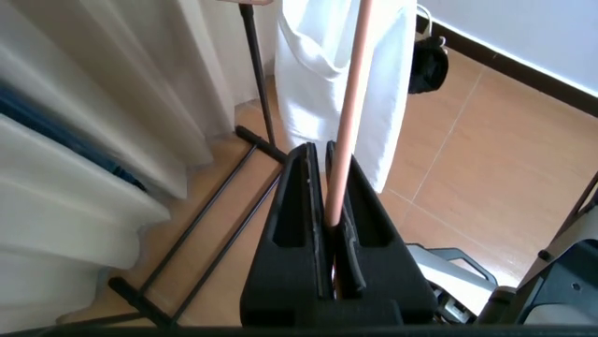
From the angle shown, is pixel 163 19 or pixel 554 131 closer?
pixel 163 19

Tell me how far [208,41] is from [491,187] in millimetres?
1206

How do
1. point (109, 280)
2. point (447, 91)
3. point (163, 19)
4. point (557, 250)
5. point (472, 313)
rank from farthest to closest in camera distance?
point (447, 91) → point (109, 280) → point (472, 313) → point (163, 19) → point (557, 250)

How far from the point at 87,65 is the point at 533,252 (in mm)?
1526

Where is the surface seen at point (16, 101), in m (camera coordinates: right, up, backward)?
(-0.498, 0.121, -0.538)

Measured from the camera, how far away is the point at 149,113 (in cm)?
85.7

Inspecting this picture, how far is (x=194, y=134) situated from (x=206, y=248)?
43.8 centimetres

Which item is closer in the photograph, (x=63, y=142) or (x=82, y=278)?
(x=63, y=142)

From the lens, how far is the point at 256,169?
1.280 metres

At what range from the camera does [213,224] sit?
1203 mm

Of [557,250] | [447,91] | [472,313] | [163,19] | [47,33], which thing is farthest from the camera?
[447,91]

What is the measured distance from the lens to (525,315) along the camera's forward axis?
30.9 centimetres

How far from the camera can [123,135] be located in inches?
30.60

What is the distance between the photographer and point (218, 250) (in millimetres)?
1164

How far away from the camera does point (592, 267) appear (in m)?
0.315

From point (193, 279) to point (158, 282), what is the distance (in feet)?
0.437

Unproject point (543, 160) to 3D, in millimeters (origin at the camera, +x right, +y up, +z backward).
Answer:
(1049, 37, -1271)

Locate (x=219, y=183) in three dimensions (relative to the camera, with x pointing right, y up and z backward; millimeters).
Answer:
(-317, -60, -1256)

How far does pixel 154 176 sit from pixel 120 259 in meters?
0.332

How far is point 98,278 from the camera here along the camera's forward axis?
1.081 m

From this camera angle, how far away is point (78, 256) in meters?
0.838

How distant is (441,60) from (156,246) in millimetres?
1253

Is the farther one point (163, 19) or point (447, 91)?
point (447, 91)
